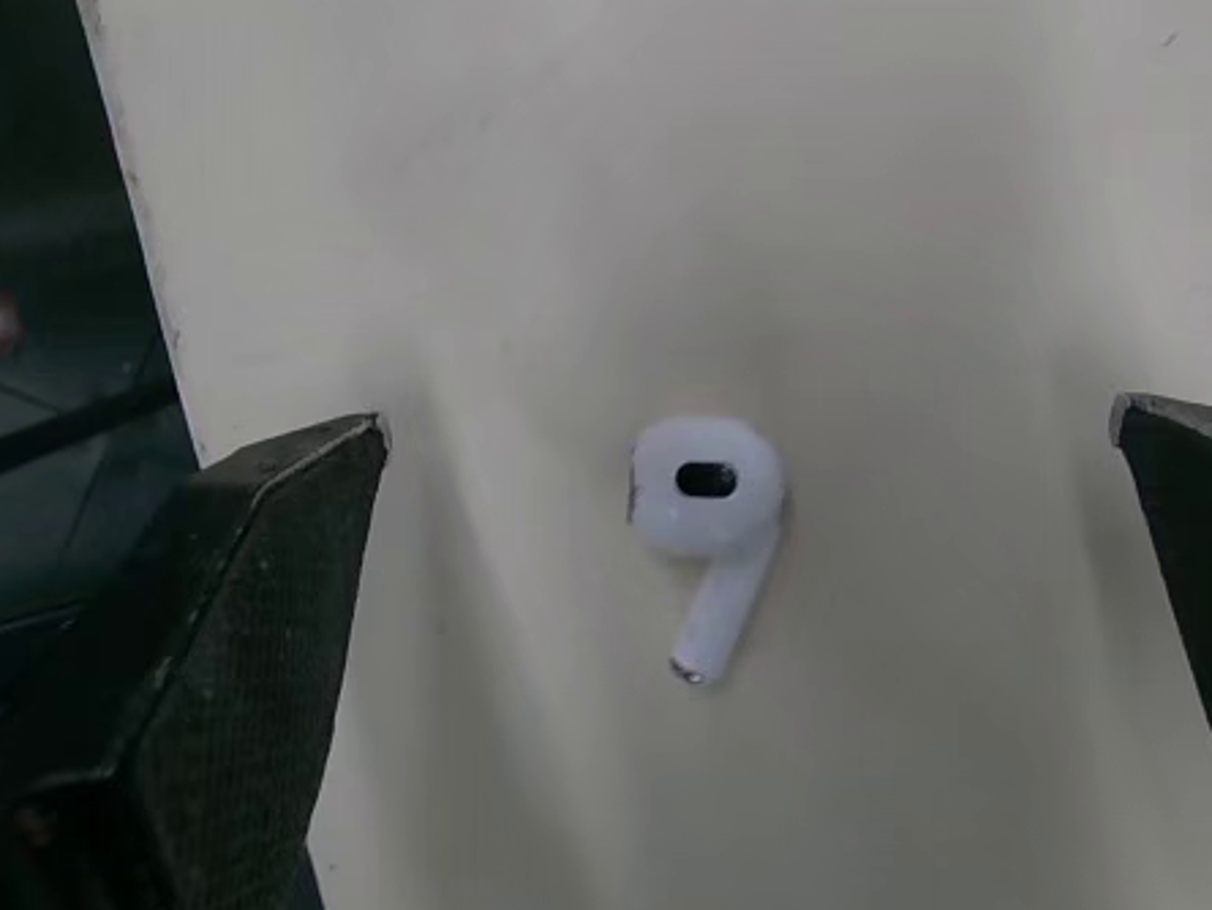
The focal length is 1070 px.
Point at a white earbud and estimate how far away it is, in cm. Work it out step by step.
Position in the image: (706, 478)
Opposite edges: (708, 418), (708, 679)
Size in the image = 679 - 418 = 261 px
Actual size ≈ 3.2 cm
Depth = focal length · actual size / size in the image = 1070 · 3.2 / 261 = 13.1 cm
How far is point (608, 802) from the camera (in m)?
0.132
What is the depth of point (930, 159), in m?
0.118
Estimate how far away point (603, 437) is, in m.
0.124
